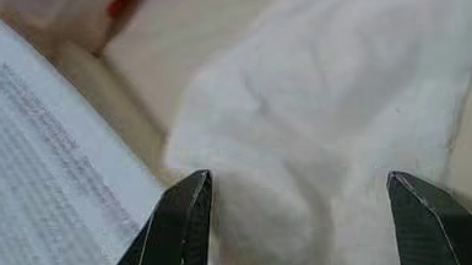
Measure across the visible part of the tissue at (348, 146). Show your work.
Physical size ~ 7.4 cm
Edges: (176, 113), (447, 165)
Size in pixels = sqrt((447 - 176)**2 + (165 - 113)**2) = 276 px
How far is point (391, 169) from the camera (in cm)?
11.5
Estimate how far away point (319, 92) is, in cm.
12.5
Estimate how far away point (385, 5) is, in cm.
12.5
